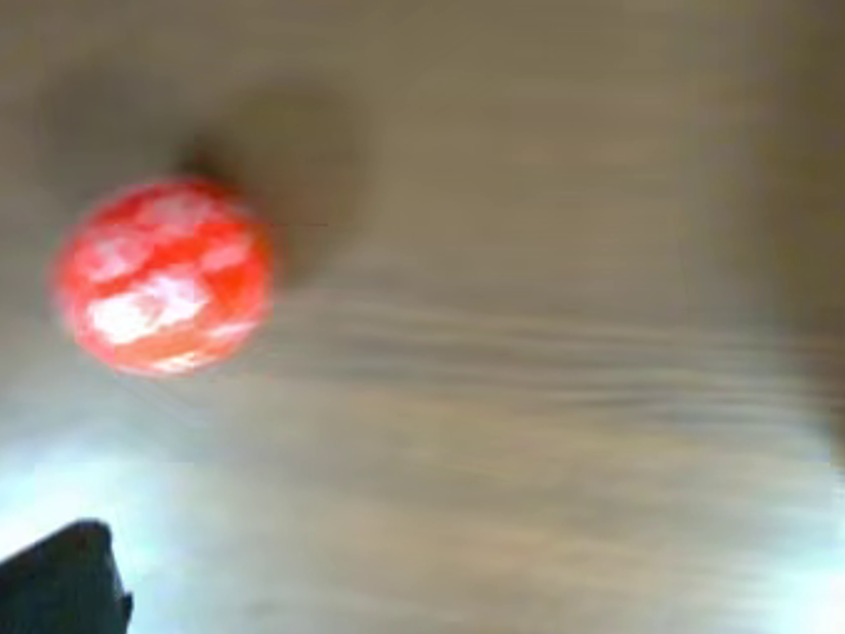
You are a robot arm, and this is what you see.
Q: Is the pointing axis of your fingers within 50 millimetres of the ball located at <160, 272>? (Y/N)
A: N.
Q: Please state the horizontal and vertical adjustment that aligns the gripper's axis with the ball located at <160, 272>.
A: Left by 108 millimetres and down by 35 millimetres.
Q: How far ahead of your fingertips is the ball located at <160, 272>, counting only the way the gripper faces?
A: About 150 millimetres.
